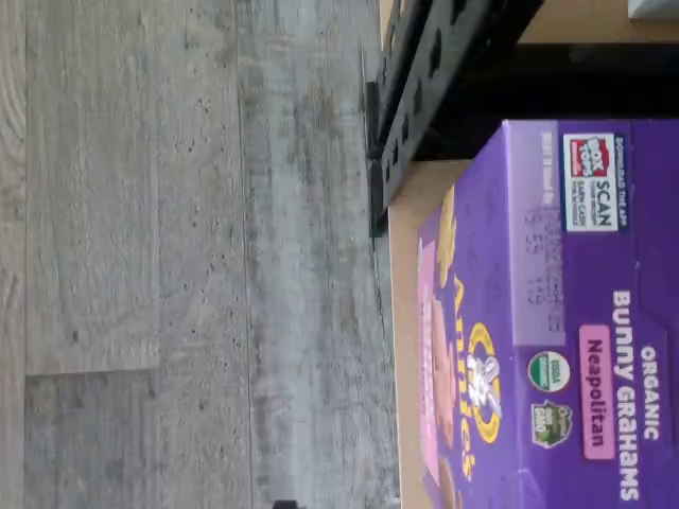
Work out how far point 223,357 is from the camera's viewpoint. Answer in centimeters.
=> 41.9 cm.
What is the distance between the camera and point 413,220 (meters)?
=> 0.363 m.
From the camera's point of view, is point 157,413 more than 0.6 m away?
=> No.
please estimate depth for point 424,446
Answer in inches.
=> 12.4 in.
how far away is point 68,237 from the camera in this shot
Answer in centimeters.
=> 42.4 cm.
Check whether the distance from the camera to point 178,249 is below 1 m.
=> Yes.
